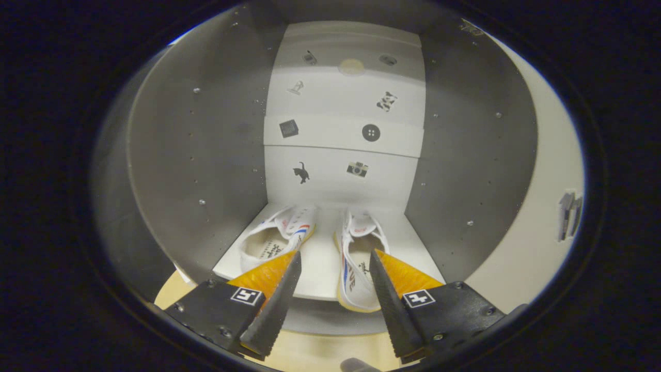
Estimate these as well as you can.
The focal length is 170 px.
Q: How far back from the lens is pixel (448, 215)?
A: 21.8 centimeters
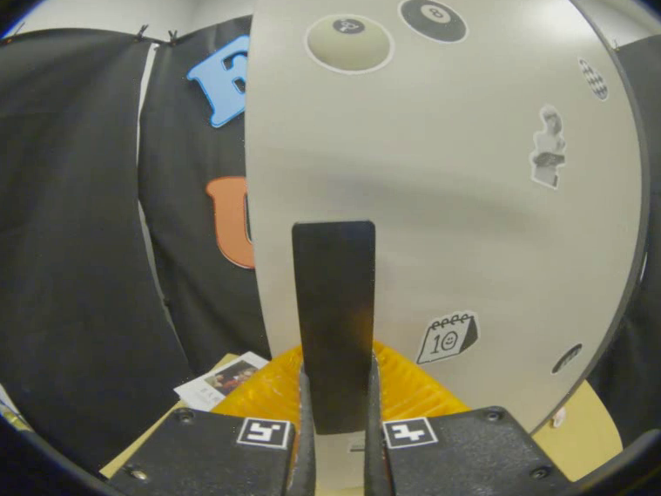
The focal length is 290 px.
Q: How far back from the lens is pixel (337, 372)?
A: 12.1 centimeters
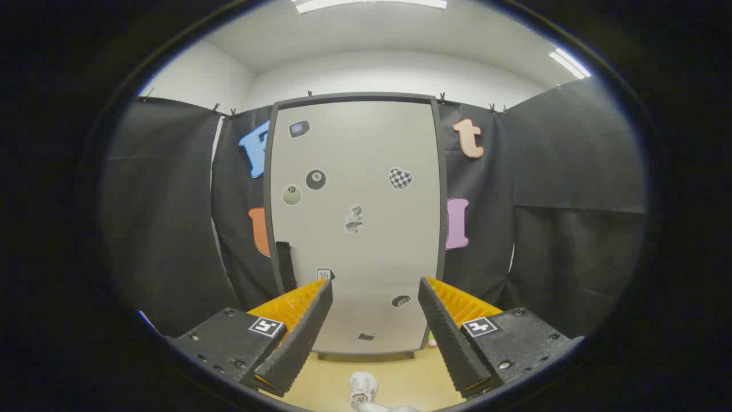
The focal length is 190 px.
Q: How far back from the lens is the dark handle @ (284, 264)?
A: 34.7 centimeters
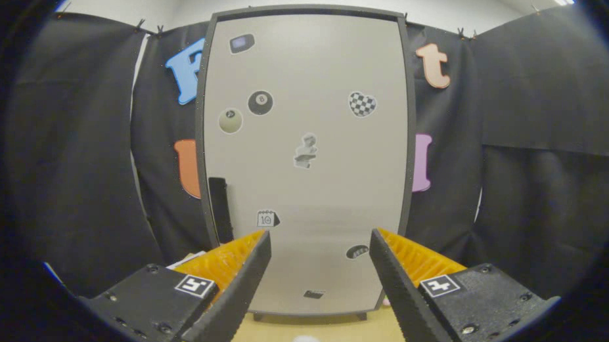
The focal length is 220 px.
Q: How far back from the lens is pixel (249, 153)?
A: 34.8 centimeters
